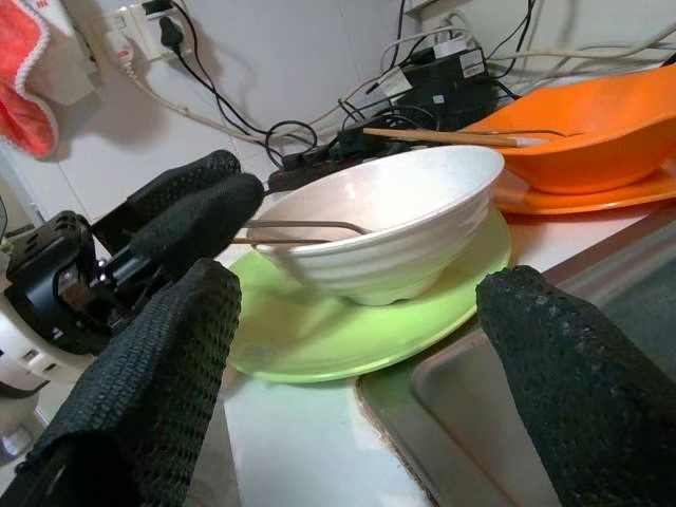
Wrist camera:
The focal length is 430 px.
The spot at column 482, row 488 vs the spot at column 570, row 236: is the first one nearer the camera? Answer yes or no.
yes
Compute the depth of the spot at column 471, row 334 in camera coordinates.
8.4 inches
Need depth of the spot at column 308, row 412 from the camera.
8.3 inches
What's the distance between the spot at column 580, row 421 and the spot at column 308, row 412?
6.4 inches
